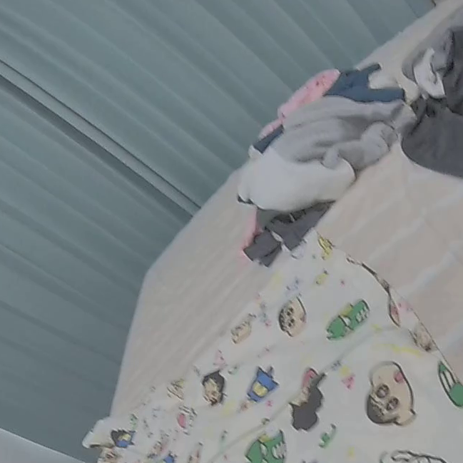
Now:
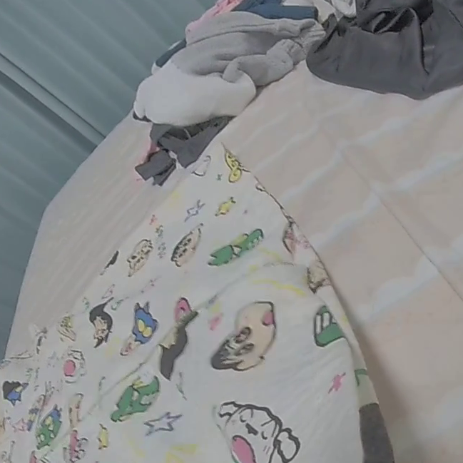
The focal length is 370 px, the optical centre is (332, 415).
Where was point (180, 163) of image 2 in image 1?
[285, 246]
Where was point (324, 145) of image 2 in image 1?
[434, 240]
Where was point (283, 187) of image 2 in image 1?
[398, 284]
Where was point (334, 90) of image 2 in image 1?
[434, 179]
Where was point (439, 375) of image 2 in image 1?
out of view
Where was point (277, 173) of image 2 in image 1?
[390, 267]
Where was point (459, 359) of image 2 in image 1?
out of view
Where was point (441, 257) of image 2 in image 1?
out of view
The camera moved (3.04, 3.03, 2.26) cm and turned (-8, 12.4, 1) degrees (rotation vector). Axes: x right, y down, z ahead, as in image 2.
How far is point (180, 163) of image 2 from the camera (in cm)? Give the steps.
Same point in image 1: (285, 246)
Lens distortion: too large to triangulate
Depth ≈ 41.3 cm
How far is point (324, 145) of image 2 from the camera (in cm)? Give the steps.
Same point in image 1: (434, 240)
Lens distortion: too large to triangulate
Depth ≈ 27.7 cm
